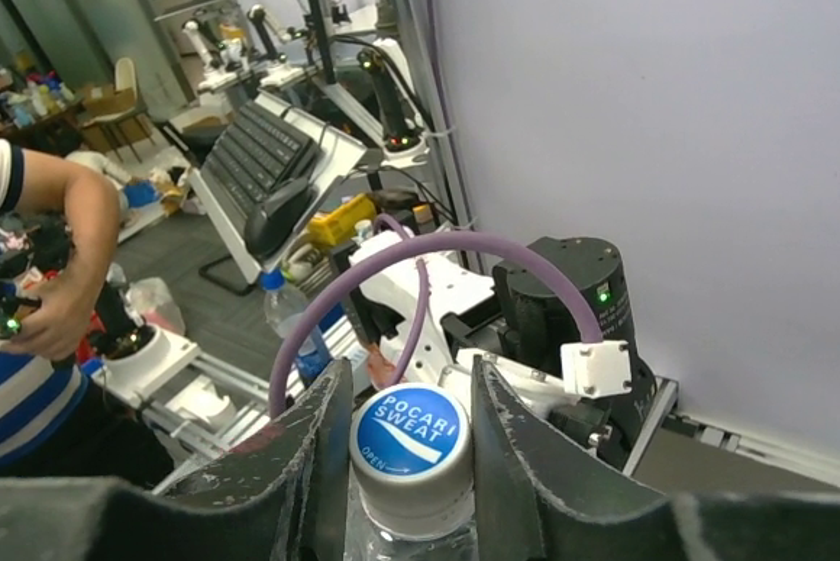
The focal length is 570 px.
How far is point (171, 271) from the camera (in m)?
3.169
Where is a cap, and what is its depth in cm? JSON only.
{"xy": [410, 434], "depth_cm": 12.2}
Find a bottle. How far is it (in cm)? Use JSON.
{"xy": [284, 300], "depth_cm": 80.7}
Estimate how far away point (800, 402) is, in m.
0.662
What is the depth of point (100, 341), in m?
1.004
